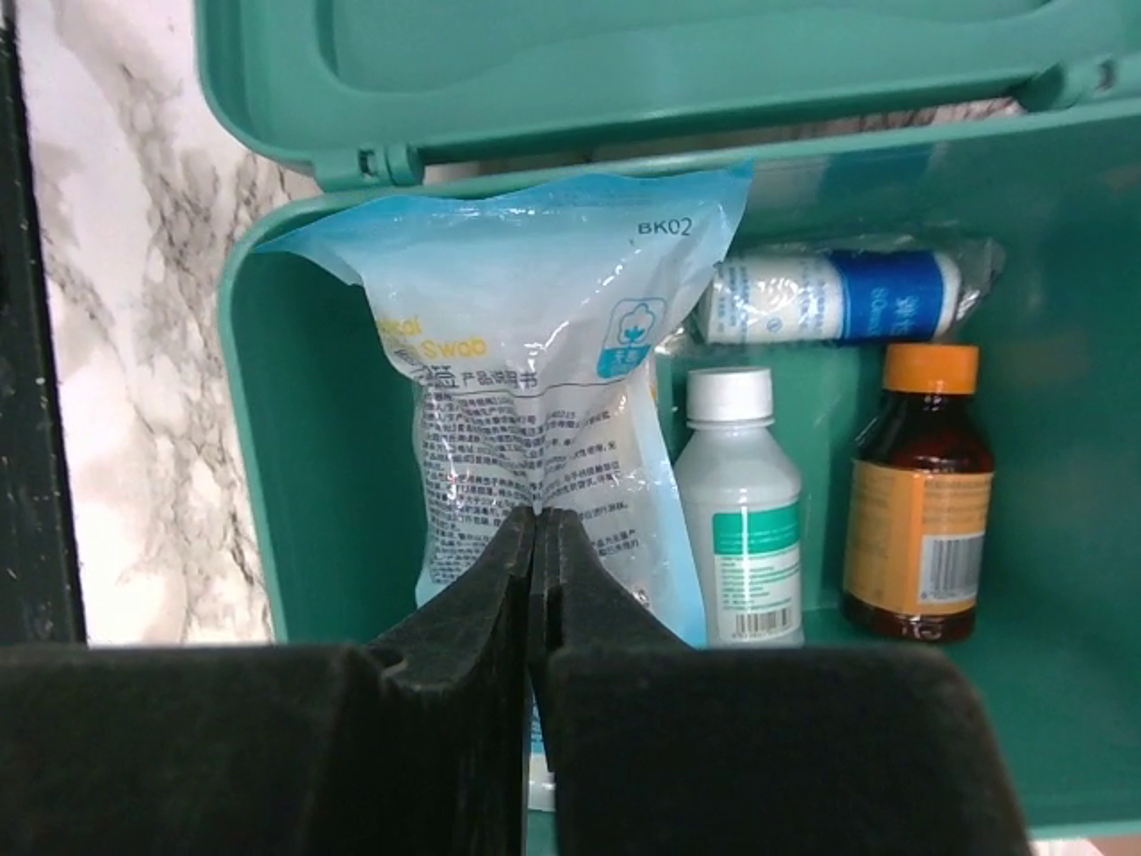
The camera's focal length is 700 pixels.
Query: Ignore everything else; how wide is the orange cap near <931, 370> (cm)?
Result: 1.6
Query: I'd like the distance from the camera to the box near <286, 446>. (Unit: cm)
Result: 15.7
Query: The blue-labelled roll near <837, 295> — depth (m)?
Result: 0.231
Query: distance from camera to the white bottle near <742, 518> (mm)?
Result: 224
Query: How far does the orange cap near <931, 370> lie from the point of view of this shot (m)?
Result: 0.227
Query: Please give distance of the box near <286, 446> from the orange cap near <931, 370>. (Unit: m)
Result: 0.195
